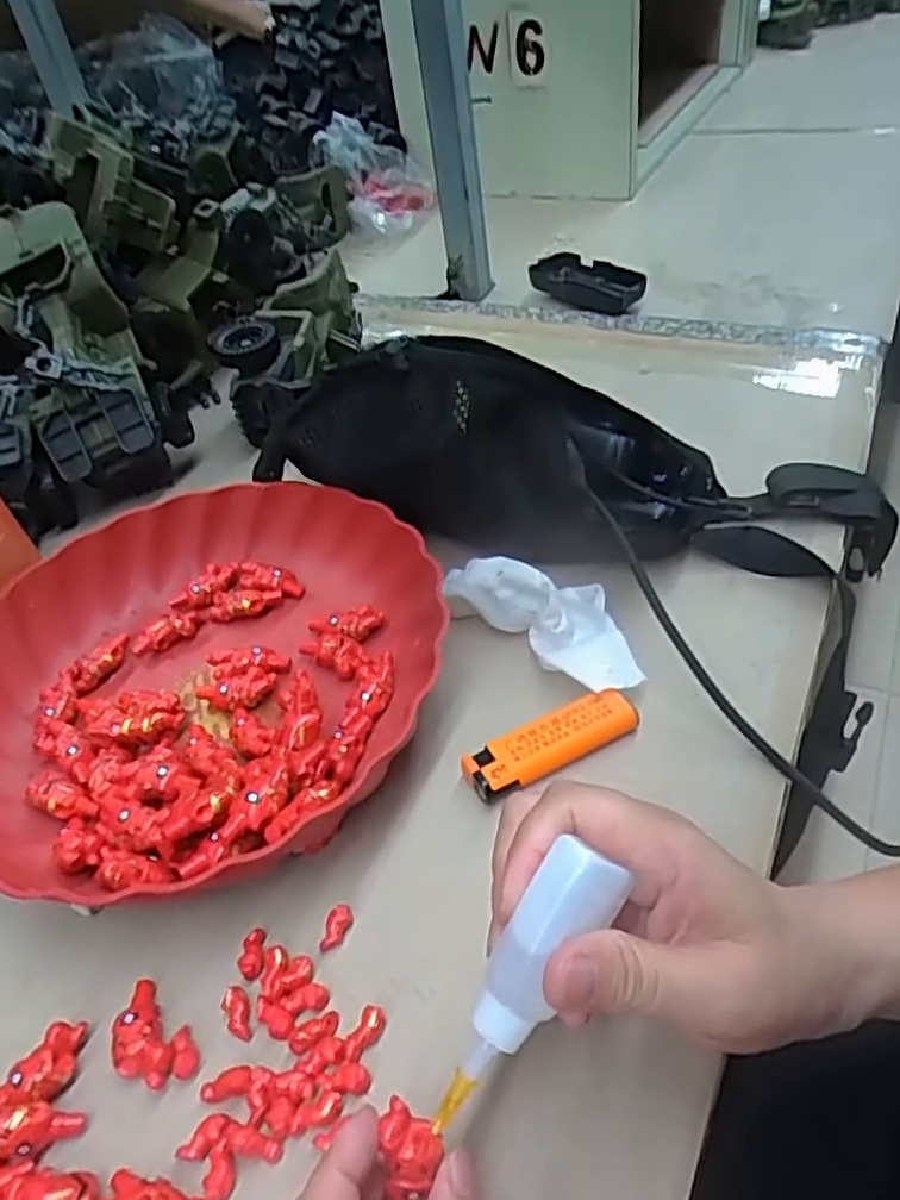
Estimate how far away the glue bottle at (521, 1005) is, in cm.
22.9
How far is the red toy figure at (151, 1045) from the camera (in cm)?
28.7
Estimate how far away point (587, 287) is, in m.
0.722
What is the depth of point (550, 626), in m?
0.381
